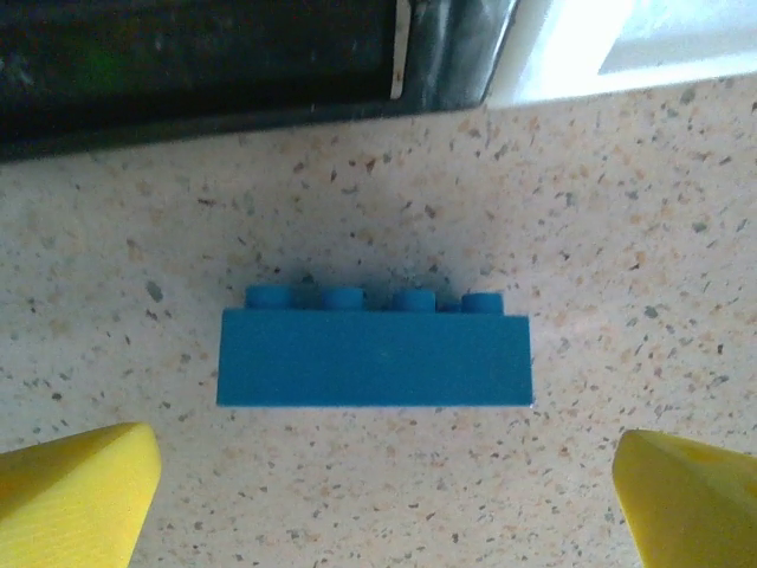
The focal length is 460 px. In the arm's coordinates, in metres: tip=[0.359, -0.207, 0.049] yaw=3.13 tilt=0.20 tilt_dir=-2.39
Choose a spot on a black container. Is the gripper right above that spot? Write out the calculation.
Black container: at (201, 60)
Spot straight below the gripper: (365, 364)
Error right in the picture ~ -0.026 m
Error up in the picture ~ 0.071 m
Picture right, in the arm's axes = (cos(yaw), sin(yaw)) = (cos(3.13), sin(3.13)) = (-1.000, 0.012)
Picture up, in the arm's axes = (-sin(yaw), cos(yaw)) = (-0.012, -1.000)
Move = error right * picture right + error up * picture up = -0.026 * (-1.000, 0.012) + 0.071 * (-0.012, -1.000) = (0.025, -0.071) m
Target = tip + move = (0.359, -0.207) + (0.025, -0.071) = (0.384, -0.278) m
Length of the move = sqrt(0.025**2 + (-0.071)**2) = 0.075 m
Lined up (within 0.02 m)? 0.075 >= 0.02, so no
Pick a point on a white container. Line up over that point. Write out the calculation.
White container: at (640, 36)
Spot straight below the gripper: (365, 364)
Error right in the picture ~ 0.037 m
Error up in the picture ~ 0.075 m
Picture right, in the arm's axes = (cos(yaw), sin(yaw)) = (cos(3.13), sin(3.13)) = (-1.000, 0.012)
Picture up, in the arm's axes = (-sin(yaw), cos(yaw)) = (-0.012, -1.000)
Move = error right * picture right + error up * picture up = 0.037 * (-1.000, 0.012) + 0.075 * (-0.012, -1.000) = (-0.038, -0.075) m
Target = tip + move = (0.359, -0.207) + (-0.038, -0.075) = (0.321, -0.282) m
Length of the move = sqrt((-0.038)**2 + (-0.075)**2) = 0.084 m
Lined up before the move (within 0.02 m)? 0.084 >= 0.02, so no
